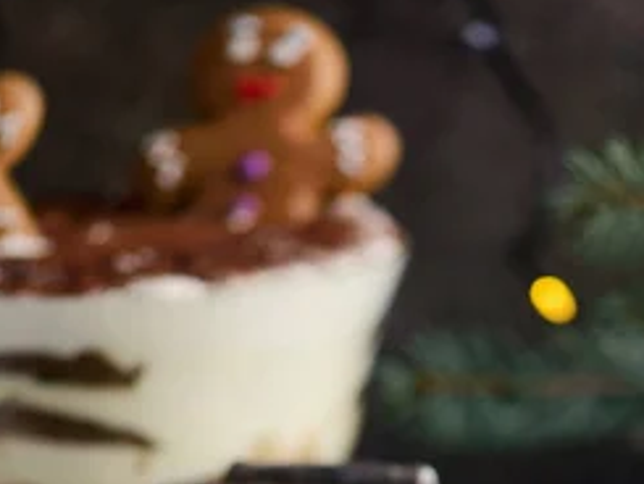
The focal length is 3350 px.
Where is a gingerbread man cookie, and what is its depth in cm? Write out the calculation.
Pixel: (269, 127)
Edge pixels: (151, 206), (348, 72)
Size in the image = √((348 − 151)² + (206 − 72)²) = 238 px
Actual size ≈ 8.8 cm
Distance = focal length × actual size / size in the image = 3350 × 8.8 / 238 = 123.9 cm
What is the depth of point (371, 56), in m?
1.387
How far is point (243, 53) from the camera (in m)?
1.239
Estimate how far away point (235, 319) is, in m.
1.160
